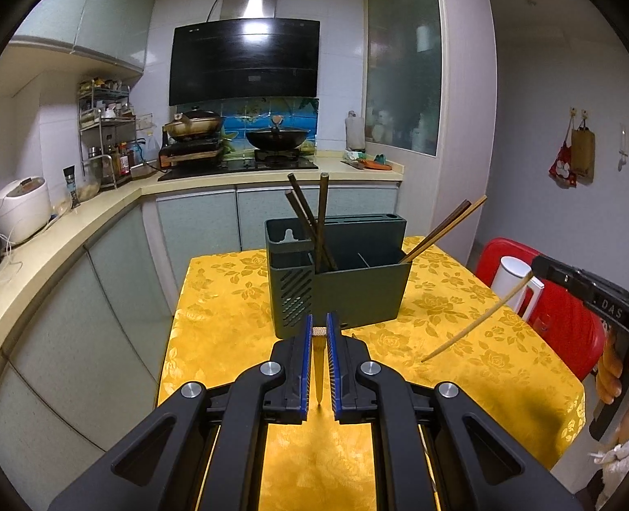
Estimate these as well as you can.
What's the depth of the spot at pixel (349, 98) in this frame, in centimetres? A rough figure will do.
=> Roughly 138 cm
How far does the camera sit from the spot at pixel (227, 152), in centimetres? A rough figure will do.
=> Roughly 139 cm
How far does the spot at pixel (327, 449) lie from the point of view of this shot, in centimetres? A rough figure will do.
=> Roughly 22 cm
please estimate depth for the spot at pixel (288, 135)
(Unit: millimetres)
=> Roughly 1067 mm
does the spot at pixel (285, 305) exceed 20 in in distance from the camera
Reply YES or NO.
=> NO
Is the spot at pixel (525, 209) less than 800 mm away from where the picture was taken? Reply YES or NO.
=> NO
